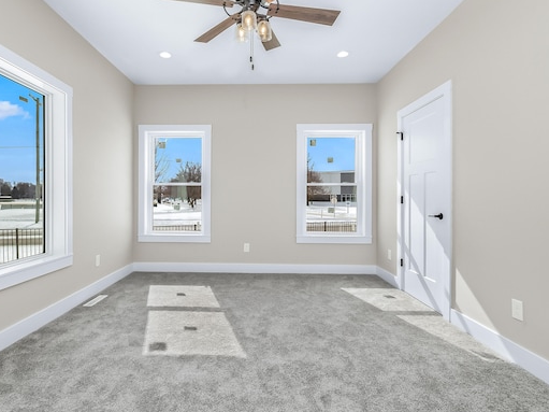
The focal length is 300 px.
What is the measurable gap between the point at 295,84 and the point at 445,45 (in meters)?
2.01

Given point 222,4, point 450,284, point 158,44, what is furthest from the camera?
point 158,44

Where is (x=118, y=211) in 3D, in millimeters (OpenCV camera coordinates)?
(-2091, 74, 3913)

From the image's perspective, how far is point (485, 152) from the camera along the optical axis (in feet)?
7.87

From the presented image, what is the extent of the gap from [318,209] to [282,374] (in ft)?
9.69

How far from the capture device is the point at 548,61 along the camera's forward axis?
6.26 feet

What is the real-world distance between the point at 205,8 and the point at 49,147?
1940 millimetres

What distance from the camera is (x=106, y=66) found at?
11.7 feet

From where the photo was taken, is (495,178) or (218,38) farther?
(218,38)

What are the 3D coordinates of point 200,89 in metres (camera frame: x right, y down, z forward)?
(-1.10, -1.71, 4.39)

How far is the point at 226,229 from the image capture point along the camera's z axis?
440 cm

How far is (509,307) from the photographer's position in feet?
7.10

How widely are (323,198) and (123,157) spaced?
292cm

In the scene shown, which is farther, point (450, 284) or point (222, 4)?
point (450, 284)

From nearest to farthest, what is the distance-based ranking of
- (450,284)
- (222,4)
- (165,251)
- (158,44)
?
(222,4) → (450,284) → (158,44) → (165,251)

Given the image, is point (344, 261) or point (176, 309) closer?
point (176, 309)

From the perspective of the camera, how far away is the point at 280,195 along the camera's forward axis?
442cm

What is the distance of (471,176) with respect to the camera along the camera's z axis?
254cm

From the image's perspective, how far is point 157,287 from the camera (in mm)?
3592

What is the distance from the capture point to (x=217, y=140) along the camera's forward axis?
14.4 feet

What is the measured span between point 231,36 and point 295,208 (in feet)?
7.73

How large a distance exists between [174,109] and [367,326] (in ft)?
12.5

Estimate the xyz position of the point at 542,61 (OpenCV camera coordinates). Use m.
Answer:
(1.66, -0.90, 1.95)
